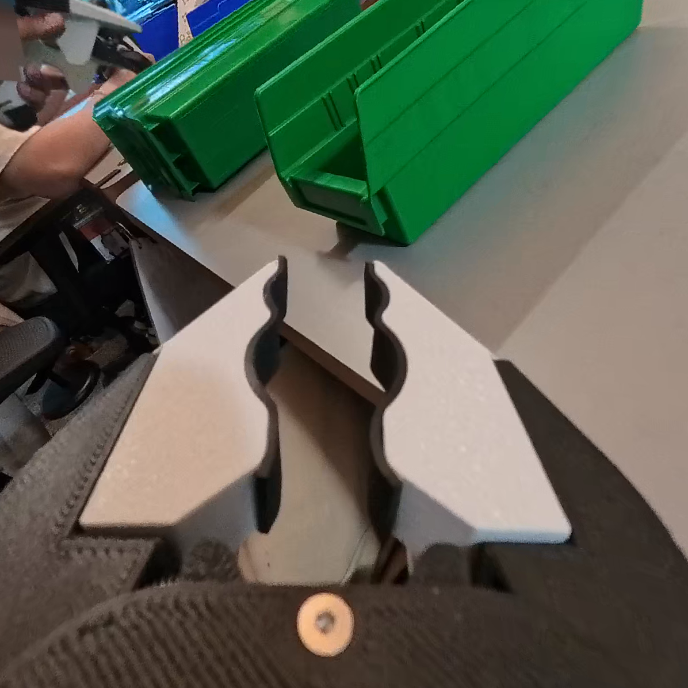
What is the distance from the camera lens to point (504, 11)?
239mm

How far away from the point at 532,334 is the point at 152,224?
1.373ft

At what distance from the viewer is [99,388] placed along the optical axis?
1.637 meters

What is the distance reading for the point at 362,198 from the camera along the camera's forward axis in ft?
0.796

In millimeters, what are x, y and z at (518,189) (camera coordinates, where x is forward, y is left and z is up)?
(276, -105, 95)

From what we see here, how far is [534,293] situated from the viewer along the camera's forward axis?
22.3 cm

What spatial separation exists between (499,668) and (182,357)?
0.071m

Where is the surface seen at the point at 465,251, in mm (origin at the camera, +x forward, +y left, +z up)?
(260, -68, 54)

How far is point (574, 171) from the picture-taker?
266mm

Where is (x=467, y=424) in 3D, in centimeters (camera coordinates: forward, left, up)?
(8.1, -2.1, -1.3)

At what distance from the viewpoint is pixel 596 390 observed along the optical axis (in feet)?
0.600

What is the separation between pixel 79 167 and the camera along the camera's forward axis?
0.716 meters

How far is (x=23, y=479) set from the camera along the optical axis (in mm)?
70

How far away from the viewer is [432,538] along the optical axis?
73mm
